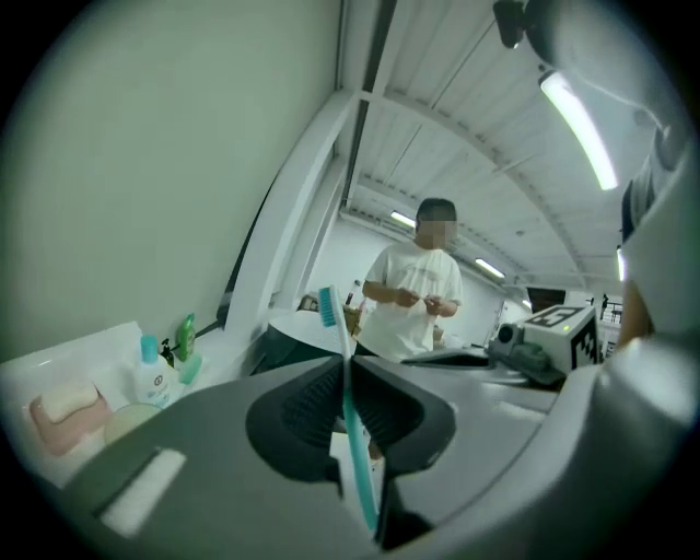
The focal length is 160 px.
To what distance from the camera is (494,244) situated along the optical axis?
300.9cm

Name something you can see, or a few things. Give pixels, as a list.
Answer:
- teal toothbrush [353,439]

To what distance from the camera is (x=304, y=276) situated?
2663 mm

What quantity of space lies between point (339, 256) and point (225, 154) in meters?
3.678

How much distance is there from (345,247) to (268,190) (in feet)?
10.644

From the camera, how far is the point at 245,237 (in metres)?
0.923

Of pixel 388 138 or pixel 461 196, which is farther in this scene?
pixel 461 196

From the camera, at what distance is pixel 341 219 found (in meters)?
4.102

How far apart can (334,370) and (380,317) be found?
0.787 meters

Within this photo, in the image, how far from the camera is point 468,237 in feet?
9.985

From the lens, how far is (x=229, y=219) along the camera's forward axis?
2.253 ft

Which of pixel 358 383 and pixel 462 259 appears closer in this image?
pixel 358 383

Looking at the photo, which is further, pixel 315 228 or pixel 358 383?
pixel 315 228

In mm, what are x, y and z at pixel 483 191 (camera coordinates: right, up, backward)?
(1974, 1287, -1853)

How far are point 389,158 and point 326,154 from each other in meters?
1.454

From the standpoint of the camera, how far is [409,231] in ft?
13.196

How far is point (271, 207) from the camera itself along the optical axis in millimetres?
946

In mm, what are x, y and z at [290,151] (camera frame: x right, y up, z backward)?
(-405, 879, -927)
